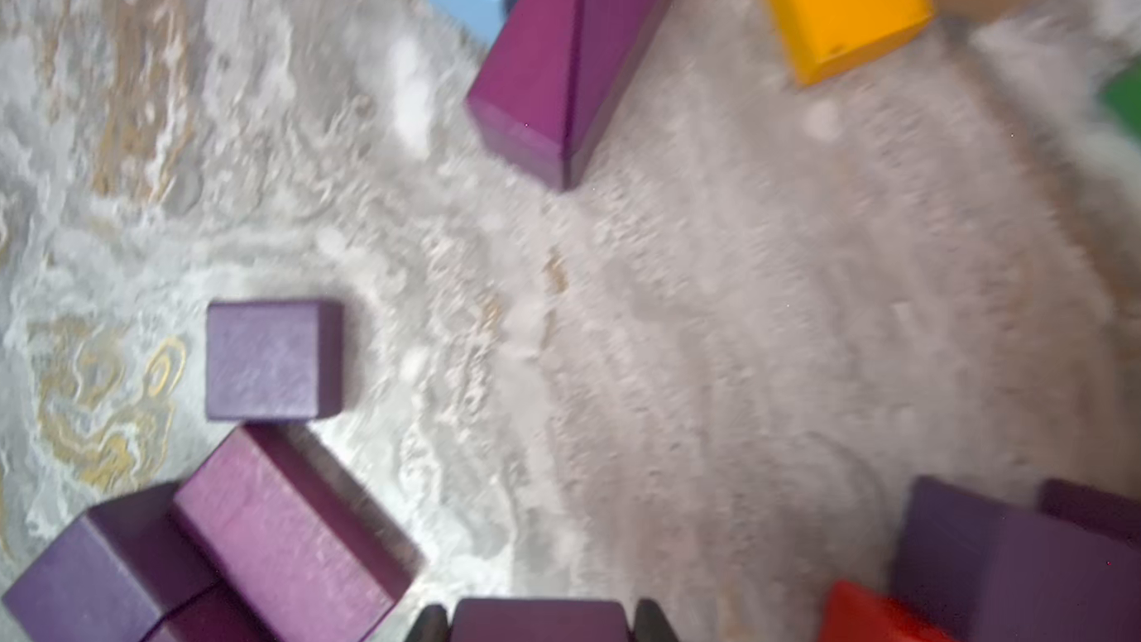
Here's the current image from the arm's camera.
longest side of the purple brick at (285,538) (centimetres):
5.9
lens-to-purple brick at (285,538) distance (centimetres):
14.2
